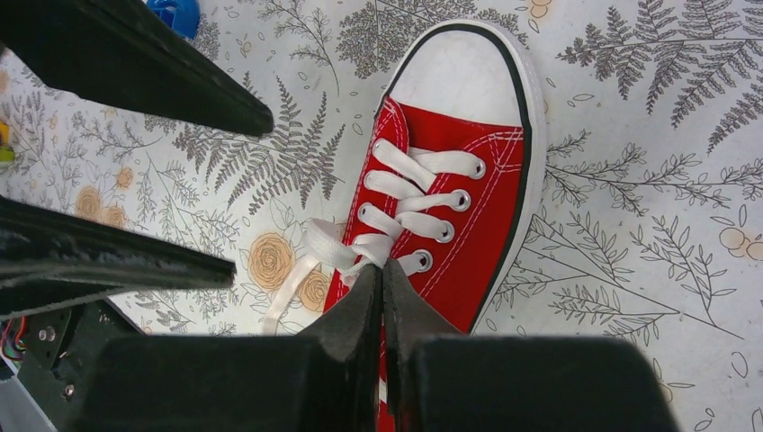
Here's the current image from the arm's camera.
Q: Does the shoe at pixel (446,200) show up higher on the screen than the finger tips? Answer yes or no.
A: yes
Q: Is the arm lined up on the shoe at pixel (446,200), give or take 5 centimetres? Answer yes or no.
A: yes
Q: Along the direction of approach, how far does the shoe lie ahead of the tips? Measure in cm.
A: 3.4 centimetres
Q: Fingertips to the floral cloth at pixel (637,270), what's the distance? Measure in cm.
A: 12.5 centimetres
